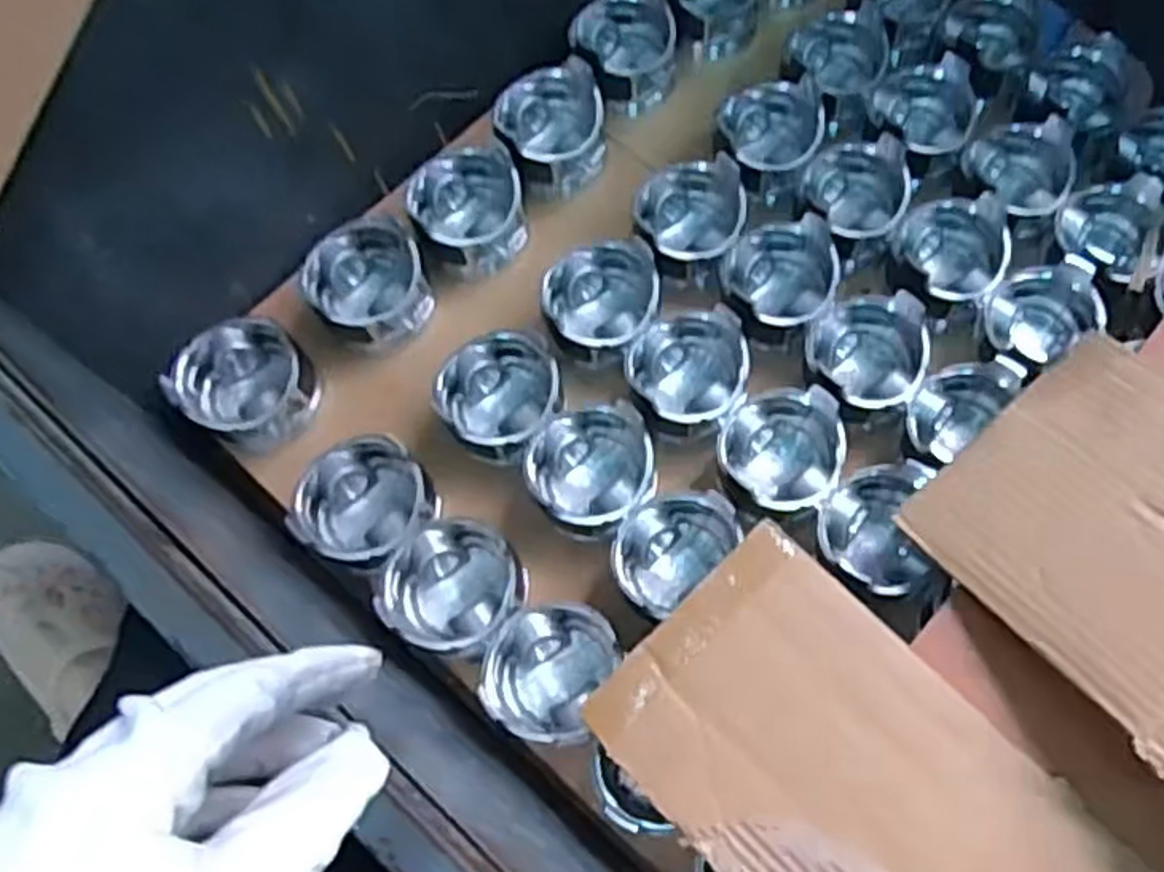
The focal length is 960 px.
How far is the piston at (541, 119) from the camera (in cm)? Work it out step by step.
Edges: (528, 73), (584, 185)
Actual span ≈ 10.2 cm
Apparent span = √((584 − 528)² + (185 − 73)²) = 125 px
Distance from the camera = focal length × actual span / apparent span = 960 × 10.2 / 125 = 78.3 cm
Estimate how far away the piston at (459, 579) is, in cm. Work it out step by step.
Edges: (497, 534), (402, 639)
Actual span ≈ 9.5 cm
Apparent span = √((497 − 402)² + (639 − 534)²) = 142 px
Distance from the camera = focal length × actual span / apparent span = 960 × 9.5 / 142 = 64.2 cm
